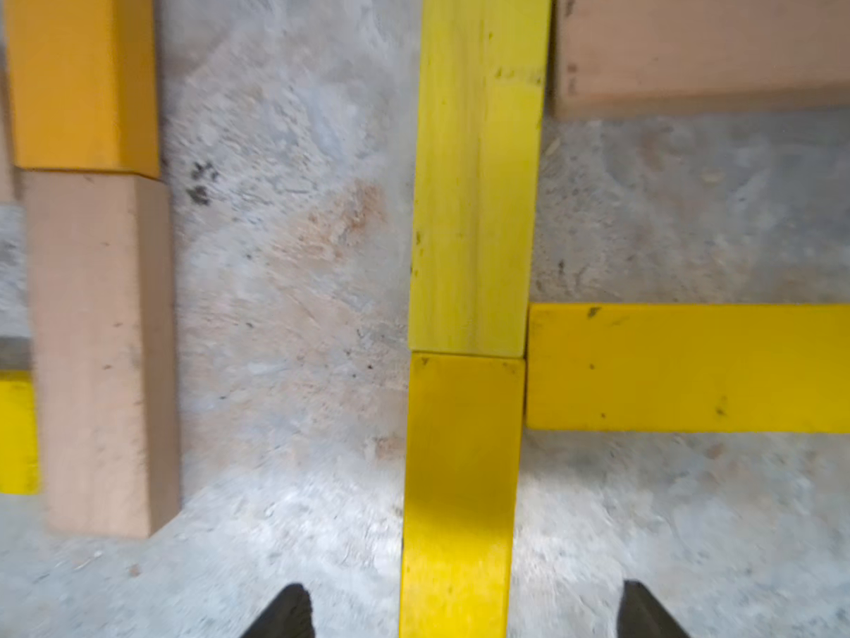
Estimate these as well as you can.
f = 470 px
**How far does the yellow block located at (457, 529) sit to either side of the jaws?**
0.001 m to the left.

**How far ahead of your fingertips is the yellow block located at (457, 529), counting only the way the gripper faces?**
0.029 m.

